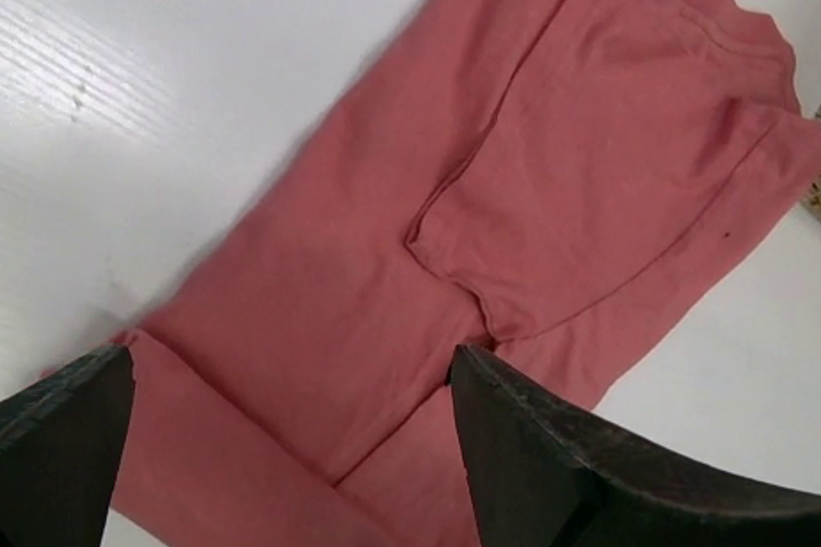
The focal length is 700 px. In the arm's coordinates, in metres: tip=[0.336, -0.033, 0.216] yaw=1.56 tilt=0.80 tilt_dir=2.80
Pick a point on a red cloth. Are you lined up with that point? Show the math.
Red cloth: pixel (580, 137)
Spot straight below the gripper: (174, 258)
Offset right in the picture ≈ 0.224 m
Offset up in the picture ≈ 0.060 m
Picture right, in the arm's axes = (cos(yaw), sin(yaw)) = (cos(1.56), sin(1.56)) = (0.011, 1.000)
Picture up, in the arm's axes = (-sin(yaw), cos(yaw)) = (-1.000, 0.011)
Move = offset right × picture right + offset up × picture up = 0.224 × (0.011, 1.000) + 0.060 × (-1.000, 0.011) = (-0.058, 0.225) m
Goal = tip + move = (0.336, -0.033) + (-0.058, 0.225) = (0.278, 0.192) m
Length of the move = √((-0.058)² + 0.225²) = 0.232 m
Lined up (within 0.02 m)? 0.232 ≥ 0.02, so no
